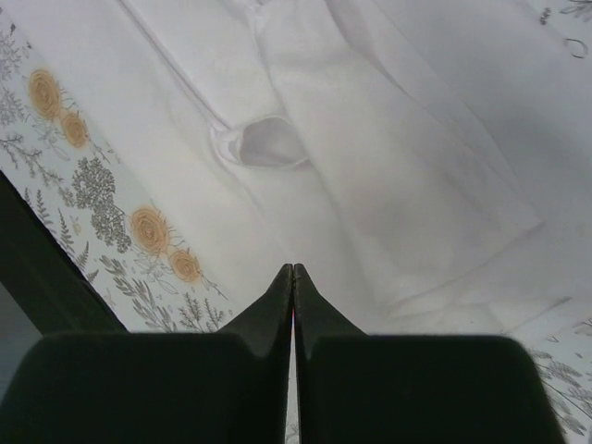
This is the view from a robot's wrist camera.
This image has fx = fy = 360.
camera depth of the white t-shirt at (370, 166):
205 mm.
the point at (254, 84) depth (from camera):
220 mm.
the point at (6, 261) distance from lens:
405 mm.
